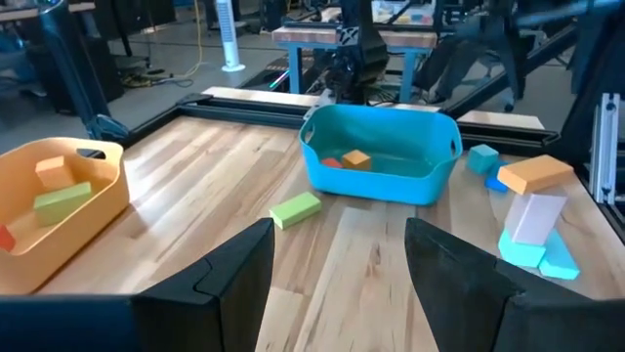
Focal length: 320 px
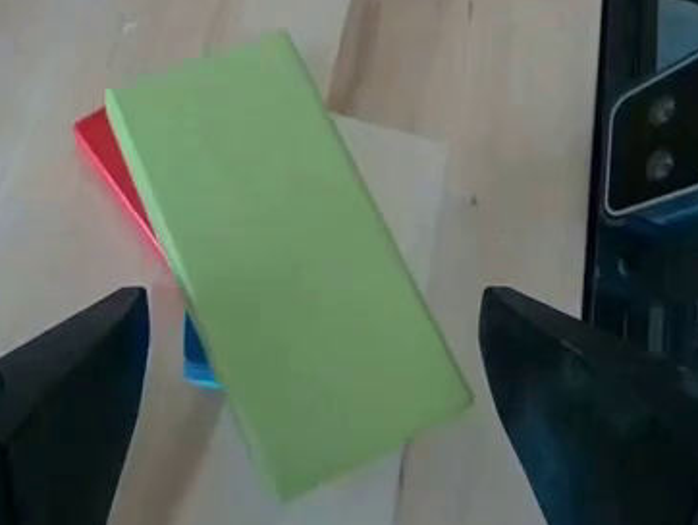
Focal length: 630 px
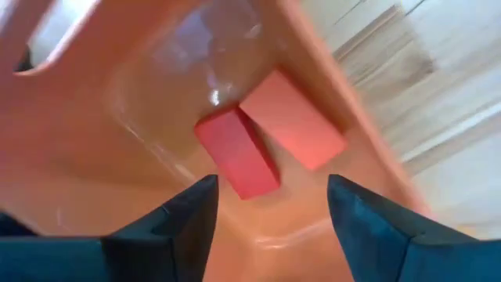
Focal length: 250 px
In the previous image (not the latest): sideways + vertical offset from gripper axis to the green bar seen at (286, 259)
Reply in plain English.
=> The horizontal and vertical correction to target the green bar seen at (286, 259) is 0.007 meters to the left and 0.020 meters up.
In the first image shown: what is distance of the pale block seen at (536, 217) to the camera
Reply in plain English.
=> The camera sees the pale block seen at (536, 217) at a depth of 0.296 meters.
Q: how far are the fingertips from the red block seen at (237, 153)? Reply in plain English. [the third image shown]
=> Distance from the claw tips to the red block seen at (237, 153) is estimated at 0.053 meters.
